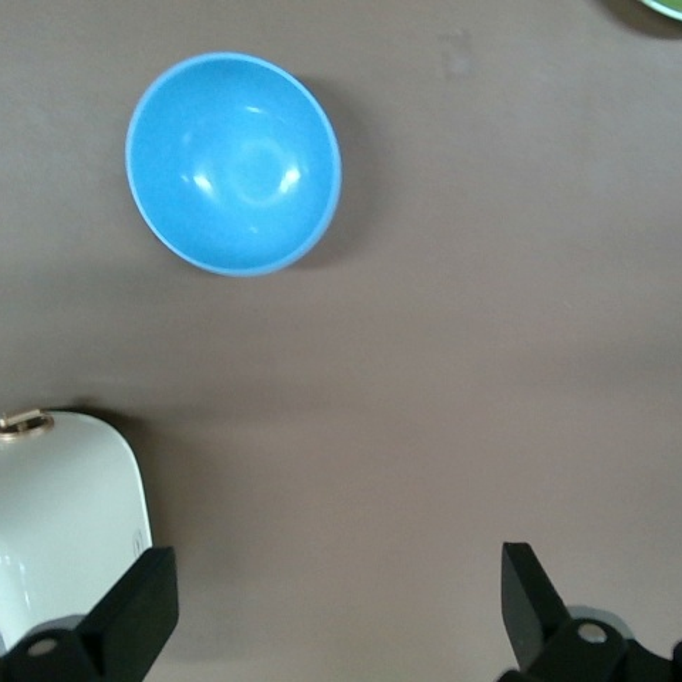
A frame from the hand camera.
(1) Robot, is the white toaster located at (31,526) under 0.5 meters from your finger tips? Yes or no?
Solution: yes
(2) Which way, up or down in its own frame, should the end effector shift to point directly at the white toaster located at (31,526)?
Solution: down
